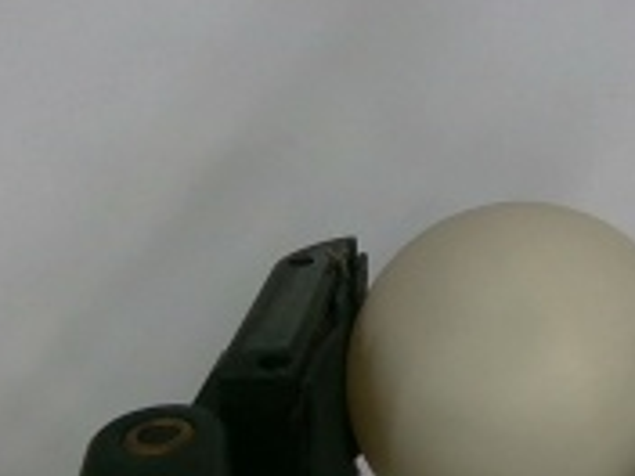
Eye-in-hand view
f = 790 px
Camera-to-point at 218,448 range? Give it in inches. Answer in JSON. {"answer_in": 2.7}
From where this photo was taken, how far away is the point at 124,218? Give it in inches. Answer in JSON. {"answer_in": 9.8}
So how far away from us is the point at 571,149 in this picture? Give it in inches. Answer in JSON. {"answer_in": 9.1}
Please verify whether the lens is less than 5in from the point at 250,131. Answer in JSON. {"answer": false}
